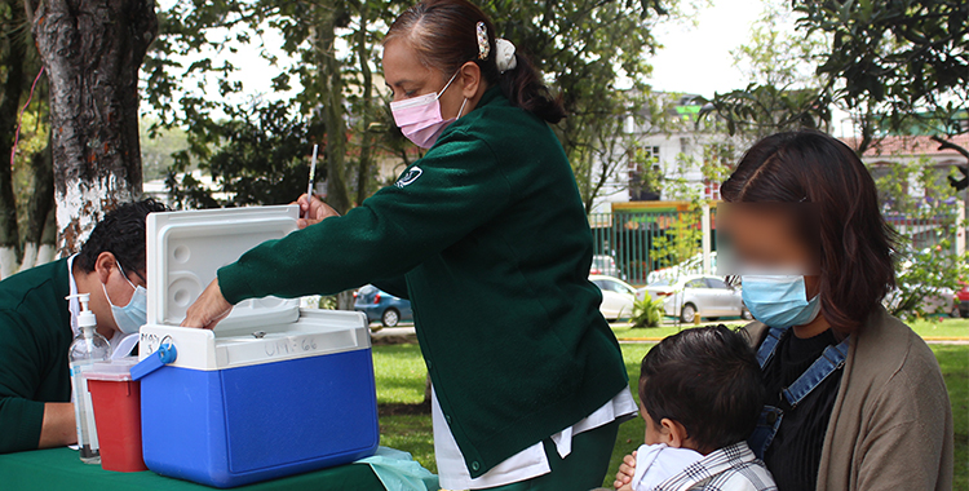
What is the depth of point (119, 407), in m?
1.922
